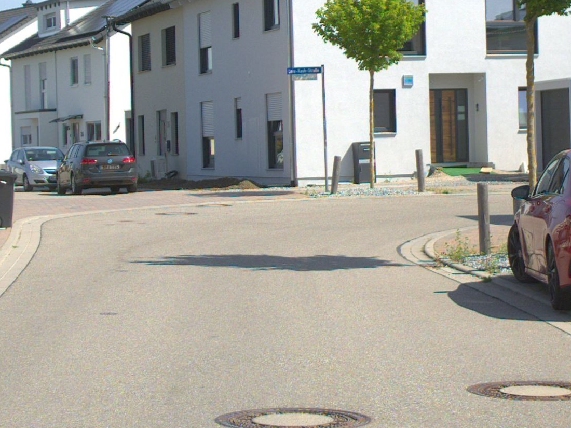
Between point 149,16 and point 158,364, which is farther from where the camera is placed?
point 149,16

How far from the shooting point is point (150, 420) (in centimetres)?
977

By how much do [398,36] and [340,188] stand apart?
3712 mm

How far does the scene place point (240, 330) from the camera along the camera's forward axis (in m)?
14.3

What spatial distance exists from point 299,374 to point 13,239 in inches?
579

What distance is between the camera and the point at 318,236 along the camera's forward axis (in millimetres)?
27268

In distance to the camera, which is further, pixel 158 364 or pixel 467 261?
pixel 467 261

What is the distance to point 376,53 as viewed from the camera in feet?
134

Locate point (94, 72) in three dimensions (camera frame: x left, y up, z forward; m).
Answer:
(8.13, 6.00, 75.62)

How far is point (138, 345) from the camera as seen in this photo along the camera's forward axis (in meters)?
13.3

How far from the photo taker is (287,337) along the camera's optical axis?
1406 centimetres

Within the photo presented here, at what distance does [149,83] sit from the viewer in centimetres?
6565

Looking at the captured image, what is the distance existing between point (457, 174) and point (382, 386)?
37027mm

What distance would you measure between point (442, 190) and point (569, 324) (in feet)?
83.3

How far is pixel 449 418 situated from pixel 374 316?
5.60m

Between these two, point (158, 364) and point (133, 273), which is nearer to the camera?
point (158, 364)

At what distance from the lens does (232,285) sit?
18.7 metres

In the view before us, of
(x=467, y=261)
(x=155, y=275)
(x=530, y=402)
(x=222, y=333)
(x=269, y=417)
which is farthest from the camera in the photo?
(x=467, y=261)

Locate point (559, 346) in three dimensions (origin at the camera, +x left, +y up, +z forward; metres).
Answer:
(-2.07, -0.99, 13.50)

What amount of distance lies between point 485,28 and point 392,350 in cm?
3680

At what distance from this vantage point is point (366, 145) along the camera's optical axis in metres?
48.2

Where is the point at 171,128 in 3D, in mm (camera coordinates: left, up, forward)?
(4049, 3019, 62858)

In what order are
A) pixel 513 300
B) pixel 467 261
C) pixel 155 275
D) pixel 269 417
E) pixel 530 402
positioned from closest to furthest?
pixel 269 417 → pixel 530 402 → pixel 513 300 → pixel 155 275 → pixel 467 261
